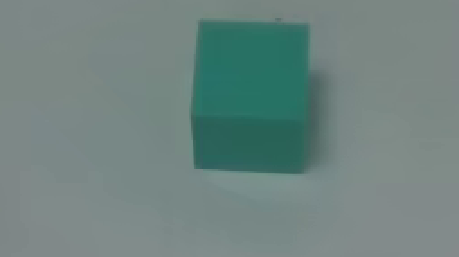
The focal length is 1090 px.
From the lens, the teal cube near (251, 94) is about 15 in away.
